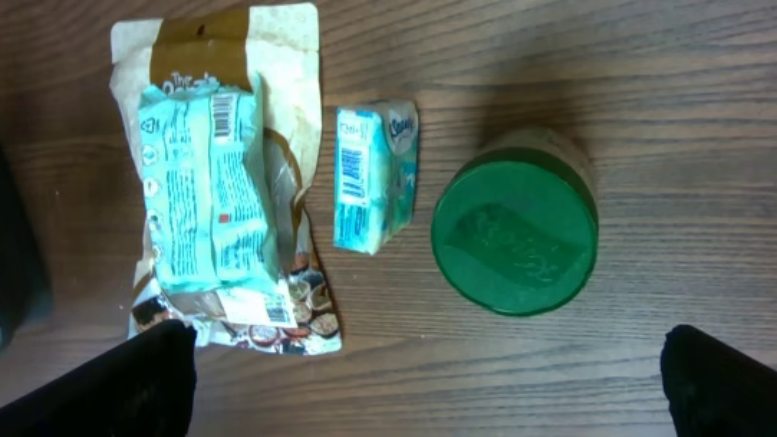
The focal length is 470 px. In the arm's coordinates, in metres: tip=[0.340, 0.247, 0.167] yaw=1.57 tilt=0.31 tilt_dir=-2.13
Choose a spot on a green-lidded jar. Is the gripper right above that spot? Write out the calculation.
Green-lidded jar: pixel (516, 212)
Spot straight below the gripper: (501, 207)
Gap right in the image: about 0.005 m
Gap up in the image: about -0.002 m
Image right, in the arm's axes = (cos(yaw), sin(yaw)) = (cos(1.57), sin(1.57)) = (0.001, 1.000)
Image up, in the arm's axes = (-sin(yaw), cos(yaw)) = (-1.000, 0.001)
Move = gap right * image right + gap up * image up = 0.005 * (0.001, 1.000) + (-0.002) * (-1.000, 0.001) = (0.002, 0.005) m
Target = tip + move = (0.340, 0.247) + (0.002, 0.005) = (0.342, 0.252) m
Length of the move = sqrt(0.002^2 + 0.005^2) = 0.005 m
Lined up (within 0.02 m)? 0.005 < 0.02, so yes
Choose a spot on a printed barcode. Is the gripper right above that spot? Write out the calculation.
Printed barcode: pixel (224, 99)
Spot straight below the gripper: (501, 207)
Gap right in the image: about -0.168 m
Gap up in the image: about 0.030 m
Image right, in the arm's axes = (cos(yaw), sin(yaw)) = (cos(1.57), sin(1.57)) = (0.001, 1.000)
Image up, in the arm's axes = (-sin(yaw), cos(yaw)) = (-1.000, 0.001)
Move = gap right * image right + gap up * image up = -0.168 * (0.001, 1.000) + 0.030 * (-1.000, 0.001) = (-0.030, -0.168) m
Target = tip + move = (0.340, 0.247) + (-0.030, -0.168) = (0.310, 0.079) m
Length of the move = sqrt((-0.030)^2 + (-0.168)^2) = 0.171 m
Lined up (within 0.02 m)? 0.171 >= 0.02, so no
